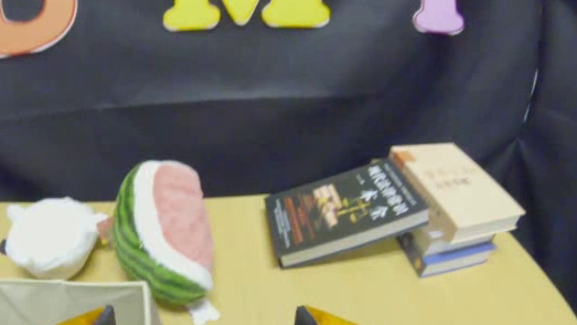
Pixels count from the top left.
1. As seen in the photo, which lies farther from the camera: pixel (179,201) or pixel (268,151)?
pixel (268,151)
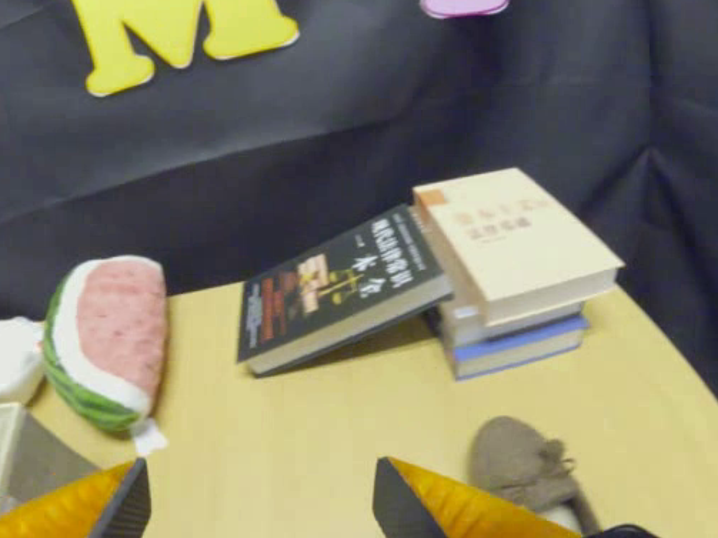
2. As seen in the photo, which lies farther from the camera: pixel (557,400) or the dark-covered book @ (341,293)?
dark-covered book @ (341,293)
